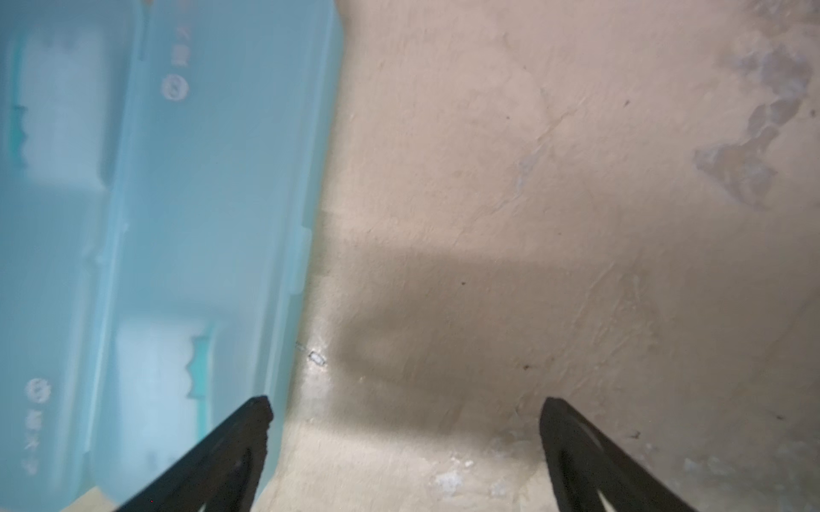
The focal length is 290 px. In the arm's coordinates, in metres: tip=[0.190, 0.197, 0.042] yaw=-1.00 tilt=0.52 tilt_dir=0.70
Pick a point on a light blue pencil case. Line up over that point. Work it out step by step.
Light blue pencil case: pixel (166, 103)
Spot straight below the gripper: (411, 383)
Offset right in the picture ≈ -0.096 m
Offset up in the picture ≈ 0.107 m
Picture right, in the arm's axes = (cos(yaw), sin(yaw)) = (cos(-1.00), sin(-1.00)) = (0.540, -0.841)
Picture up, in the arm's axes = (-sin(yaw), cos(yaw)) = (0.841, 0.540)
Move = offset right × picture right + offset up × picture up = -0.096 × (0.540, -0.841) + 0.107 × (0.841, 0.540) = (0.038, 0.139) m
New position = tip + move = (0.190, 0.197) + (0.038, 0.139) = (0.228, 0.336) m
Length of the move = √(0.038² + 0.139²) = 0.144 m
Already lined up (within 0.02 m)? 0.144 ≥ 0.02, so no
